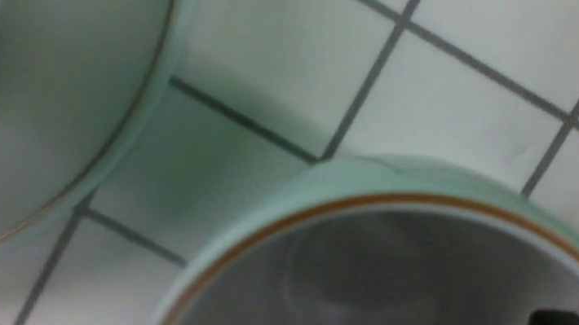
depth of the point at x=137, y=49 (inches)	6.5
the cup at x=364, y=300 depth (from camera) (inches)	7.0
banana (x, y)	not visible
